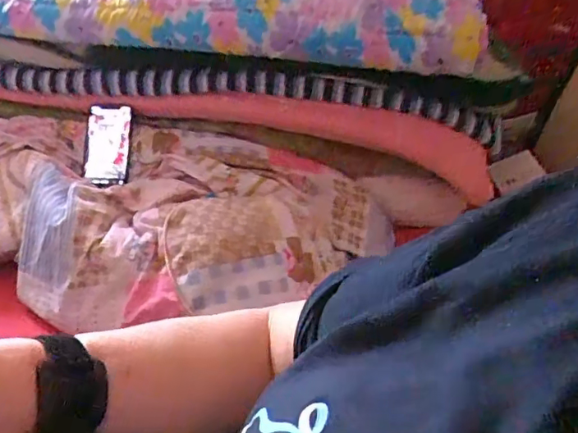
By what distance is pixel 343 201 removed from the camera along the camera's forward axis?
2.605ft

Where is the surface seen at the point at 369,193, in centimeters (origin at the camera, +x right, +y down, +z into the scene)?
(12.5, -3.7, 80.3)

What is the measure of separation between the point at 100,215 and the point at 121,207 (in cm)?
3.6

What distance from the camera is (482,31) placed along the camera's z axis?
65.9 centimetres

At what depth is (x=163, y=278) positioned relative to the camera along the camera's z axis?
63.8 cm

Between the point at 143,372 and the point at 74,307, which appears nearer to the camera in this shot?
the point at 143,372

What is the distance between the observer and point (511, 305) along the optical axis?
20.8 centimetres

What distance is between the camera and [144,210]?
0.709m

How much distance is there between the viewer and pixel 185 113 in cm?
77.5

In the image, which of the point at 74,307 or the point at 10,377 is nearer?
the point at 10,377

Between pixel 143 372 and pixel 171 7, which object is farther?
pixel 171 7

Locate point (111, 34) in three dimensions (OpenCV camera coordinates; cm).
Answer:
(-24.5, -25.0, 69.4)

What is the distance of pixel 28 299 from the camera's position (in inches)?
26.44

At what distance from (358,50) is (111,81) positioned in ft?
1.213

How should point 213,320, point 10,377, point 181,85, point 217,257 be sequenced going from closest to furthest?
point 10,377 < point 213,320 < point 217,257 < point 181,85

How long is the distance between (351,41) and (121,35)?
0.314 meters

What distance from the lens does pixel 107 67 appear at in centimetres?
73.7

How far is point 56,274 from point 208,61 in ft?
1.151

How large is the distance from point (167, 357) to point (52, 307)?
41.5 cm

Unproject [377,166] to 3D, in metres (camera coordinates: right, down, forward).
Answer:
(0.137, -0.077, 0.801)

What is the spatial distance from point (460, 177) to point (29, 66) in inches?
26.79

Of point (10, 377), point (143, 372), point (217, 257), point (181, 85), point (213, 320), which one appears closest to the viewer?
point (10, 377)

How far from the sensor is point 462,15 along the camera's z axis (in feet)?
2.067
